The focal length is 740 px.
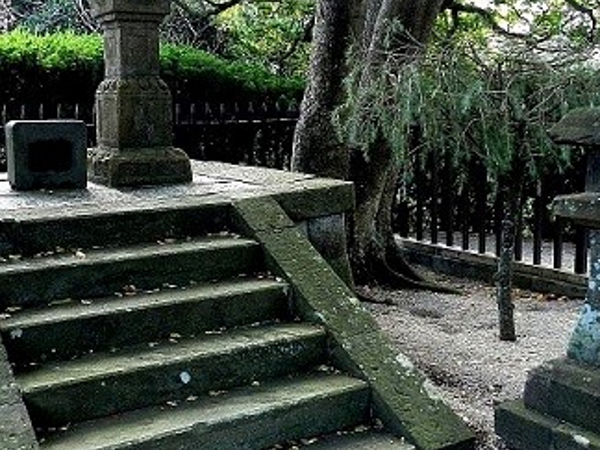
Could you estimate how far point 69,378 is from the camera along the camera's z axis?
10.8 ft

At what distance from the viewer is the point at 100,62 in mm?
8607

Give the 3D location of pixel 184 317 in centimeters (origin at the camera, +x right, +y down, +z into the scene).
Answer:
(-62, 50, 393)

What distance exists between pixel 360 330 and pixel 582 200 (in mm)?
1297

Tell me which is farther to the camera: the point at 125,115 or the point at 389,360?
the point at 125,115

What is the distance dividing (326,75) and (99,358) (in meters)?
4.02

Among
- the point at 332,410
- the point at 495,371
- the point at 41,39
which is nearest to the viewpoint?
the point at 332,410

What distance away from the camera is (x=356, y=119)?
5.41m

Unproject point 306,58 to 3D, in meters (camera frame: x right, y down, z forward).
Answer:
(0.09, -2.98, 13.28)

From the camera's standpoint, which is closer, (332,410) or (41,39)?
(332,410)

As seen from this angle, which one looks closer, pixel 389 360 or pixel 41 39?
pixel 389 360

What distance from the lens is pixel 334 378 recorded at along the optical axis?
155 inches

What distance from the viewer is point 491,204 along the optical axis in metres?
8.40

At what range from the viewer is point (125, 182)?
5.55 meters

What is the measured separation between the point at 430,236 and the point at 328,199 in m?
3.13

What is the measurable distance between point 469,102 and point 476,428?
6.41ft

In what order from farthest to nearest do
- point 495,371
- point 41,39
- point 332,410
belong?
point 41,39 > point 495,371 > point 332,410

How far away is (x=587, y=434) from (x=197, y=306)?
1.96 m

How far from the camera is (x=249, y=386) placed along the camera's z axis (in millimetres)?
3788

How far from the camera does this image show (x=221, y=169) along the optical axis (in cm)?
662

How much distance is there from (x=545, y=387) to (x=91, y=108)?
6625 mm

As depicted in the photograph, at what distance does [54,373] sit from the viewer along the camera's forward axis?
11.0 ft

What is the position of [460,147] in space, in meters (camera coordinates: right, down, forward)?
(1.04, -0.51, 5.04)
